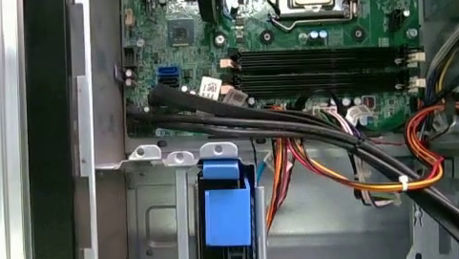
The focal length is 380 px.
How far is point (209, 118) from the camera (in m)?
0.243
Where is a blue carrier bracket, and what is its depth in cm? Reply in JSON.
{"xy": [227, 187], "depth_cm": 17.8}
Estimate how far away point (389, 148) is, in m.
0.312
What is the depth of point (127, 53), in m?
0.307
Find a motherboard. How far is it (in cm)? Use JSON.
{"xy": [255, 18], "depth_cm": 31.0}
